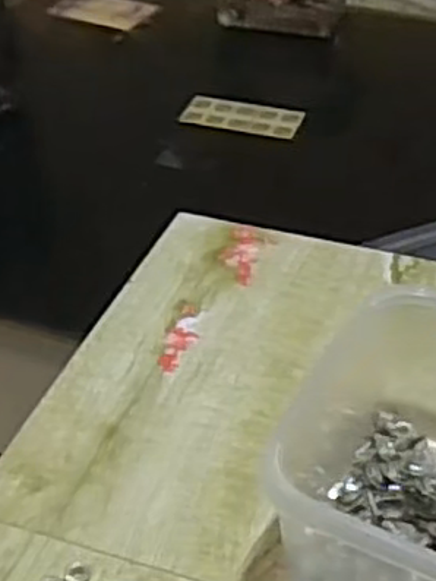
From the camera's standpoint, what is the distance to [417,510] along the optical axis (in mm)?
460

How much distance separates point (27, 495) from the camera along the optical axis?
48.4 cm

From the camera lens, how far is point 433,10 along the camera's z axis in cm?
162.5

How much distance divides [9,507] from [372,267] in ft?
0.963

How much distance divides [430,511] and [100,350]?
8.88 inches

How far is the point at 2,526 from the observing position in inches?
18.36

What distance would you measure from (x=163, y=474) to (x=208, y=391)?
6.7cm

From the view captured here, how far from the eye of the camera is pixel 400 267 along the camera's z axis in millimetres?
638

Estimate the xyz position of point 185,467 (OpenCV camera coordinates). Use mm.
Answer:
(-18, 96, 499)

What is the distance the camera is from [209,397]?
1.771ft

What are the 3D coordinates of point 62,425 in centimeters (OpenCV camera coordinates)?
(-8.7, 7.6, 52.2)

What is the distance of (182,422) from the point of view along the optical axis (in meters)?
0.525

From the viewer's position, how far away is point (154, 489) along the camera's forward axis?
48.8cm

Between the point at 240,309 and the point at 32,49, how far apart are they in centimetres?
70.3

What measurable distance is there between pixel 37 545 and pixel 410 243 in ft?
1.622

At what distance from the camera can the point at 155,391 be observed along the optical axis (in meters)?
0.545

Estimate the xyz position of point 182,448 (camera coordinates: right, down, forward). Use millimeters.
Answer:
(-20, 88, 510)
